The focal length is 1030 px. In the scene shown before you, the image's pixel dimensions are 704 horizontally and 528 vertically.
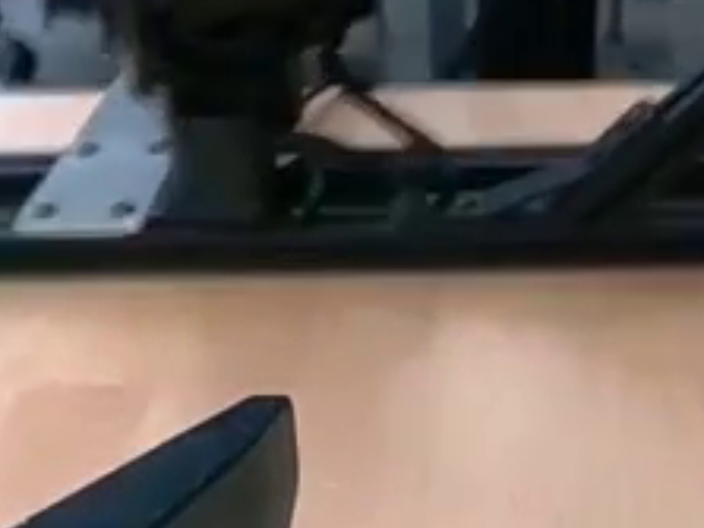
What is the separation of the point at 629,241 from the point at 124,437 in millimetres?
202

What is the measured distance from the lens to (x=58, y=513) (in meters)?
0.08

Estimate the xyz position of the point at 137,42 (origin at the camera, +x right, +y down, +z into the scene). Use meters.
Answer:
(-0.074, -0.078, 0.376)

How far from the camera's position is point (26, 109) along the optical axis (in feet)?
1.83

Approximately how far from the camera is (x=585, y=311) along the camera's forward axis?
1.240ft

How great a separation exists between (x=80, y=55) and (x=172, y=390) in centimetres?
256.8

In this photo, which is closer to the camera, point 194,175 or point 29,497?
point 29,497

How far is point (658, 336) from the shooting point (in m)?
0.36

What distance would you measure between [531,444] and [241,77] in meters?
0.17

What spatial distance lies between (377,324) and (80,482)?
11.6cm

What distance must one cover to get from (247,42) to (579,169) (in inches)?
5.25

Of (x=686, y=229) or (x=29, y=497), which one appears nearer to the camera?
(x=29, y=497)

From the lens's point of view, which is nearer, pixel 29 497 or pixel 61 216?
pixel 29 497

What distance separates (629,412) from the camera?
328 mm

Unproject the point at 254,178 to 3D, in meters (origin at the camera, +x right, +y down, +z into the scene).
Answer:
(-0.037, -0.033, 0.411)

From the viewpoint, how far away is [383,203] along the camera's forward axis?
420 millimetres

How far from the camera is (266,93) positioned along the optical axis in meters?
0.40

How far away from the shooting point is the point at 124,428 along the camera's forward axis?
0.35 metres

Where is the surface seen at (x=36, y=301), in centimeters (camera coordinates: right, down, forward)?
(-11.9, 1.5, 41.1)

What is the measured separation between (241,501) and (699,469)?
0.25 m

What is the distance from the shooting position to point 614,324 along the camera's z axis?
369 millimetres
